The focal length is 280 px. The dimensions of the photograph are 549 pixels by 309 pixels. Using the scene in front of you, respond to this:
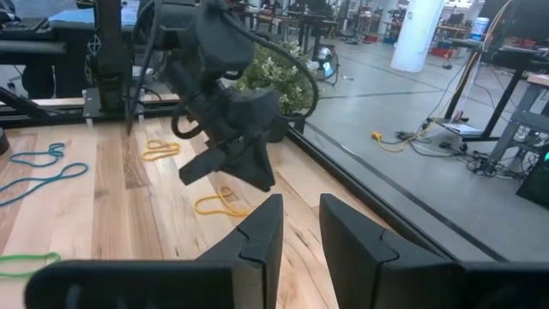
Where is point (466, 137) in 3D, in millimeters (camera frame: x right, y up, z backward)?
(1989, 202, -2884)

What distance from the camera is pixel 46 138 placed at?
55.1 cm

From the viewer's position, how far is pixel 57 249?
335 millimetres

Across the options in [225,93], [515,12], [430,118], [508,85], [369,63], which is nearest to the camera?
[225,93]

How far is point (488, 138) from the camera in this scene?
2.876 metres

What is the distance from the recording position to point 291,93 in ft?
1.748

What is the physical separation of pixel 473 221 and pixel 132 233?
2191 mm

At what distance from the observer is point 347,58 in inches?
199.95

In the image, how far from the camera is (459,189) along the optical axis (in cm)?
223.8

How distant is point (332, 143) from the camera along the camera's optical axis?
2.727 m

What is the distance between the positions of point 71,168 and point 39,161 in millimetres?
62

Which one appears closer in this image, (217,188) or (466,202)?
(217,188)

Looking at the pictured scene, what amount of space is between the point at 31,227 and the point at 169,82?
10.33 inches

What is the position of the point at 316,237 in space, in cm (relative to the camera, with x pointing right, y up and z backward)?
(6.0, -11.6, -40.2)

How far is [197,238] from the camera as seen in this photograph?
1.233 feet

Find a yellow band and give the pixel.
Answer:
[218, 203]

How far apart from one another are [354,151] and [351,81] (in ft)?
7.327

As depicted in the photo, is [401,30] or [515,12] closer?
[515,12]
